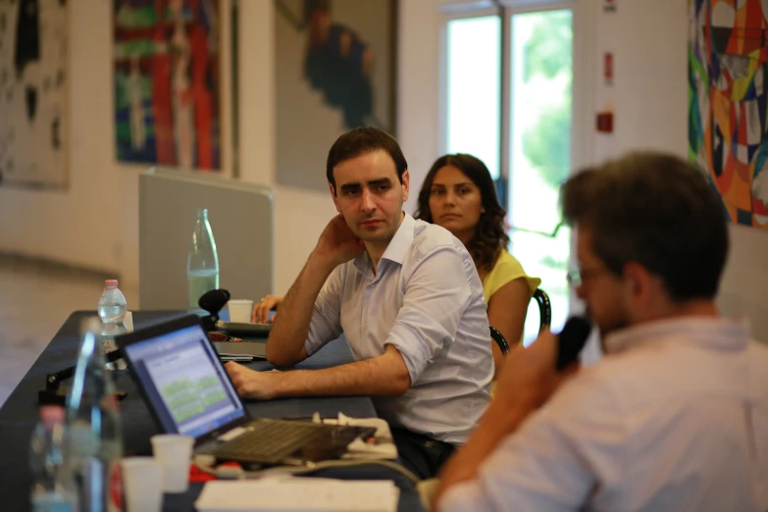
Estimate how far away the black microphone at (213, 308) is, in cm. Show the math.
Edges: (223, 288), (205, 330)
Actual size across the line of sight ≈ 13.9 cm
Apparent size = √((223 - 205)² + (330 - 288)²) = 46 px
Focal length ≈ 920 px
Depth = focal length × actual size / apparent size = 920 × 13.9 / 46 = 278.0 cm
